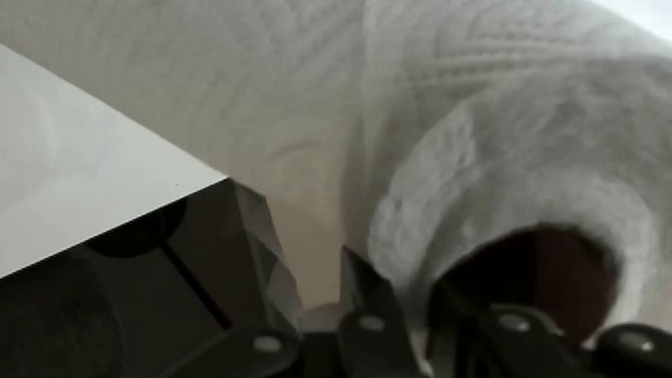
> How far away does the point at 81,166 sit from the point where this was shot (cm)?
Around 74.5 cm
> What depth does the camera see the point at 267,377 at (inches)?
Around 4.4 in
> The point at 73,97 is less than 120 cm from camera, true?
Yep
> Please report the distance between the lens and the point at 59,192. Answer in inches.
Around 29.3 in
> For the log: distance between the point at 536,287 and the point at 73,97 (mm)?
Around 630 mm
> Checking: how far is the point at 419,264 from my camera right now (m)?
Around 0.153 m
